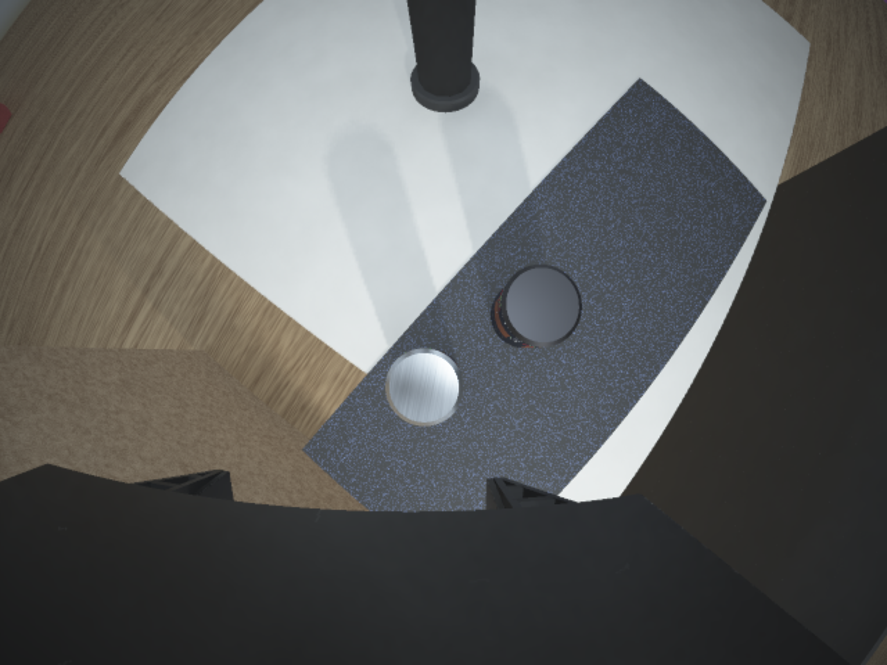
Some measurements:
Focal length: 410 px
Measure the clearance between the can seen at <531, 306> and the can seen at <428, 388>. about 6 cm
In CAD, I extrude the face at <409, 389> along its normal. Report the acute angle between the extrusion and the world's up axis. about 0°
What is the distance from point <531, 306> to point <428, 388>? about 11 cm
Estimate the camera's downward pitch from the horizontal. about 87°
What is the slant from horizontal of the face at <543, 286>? about 0°
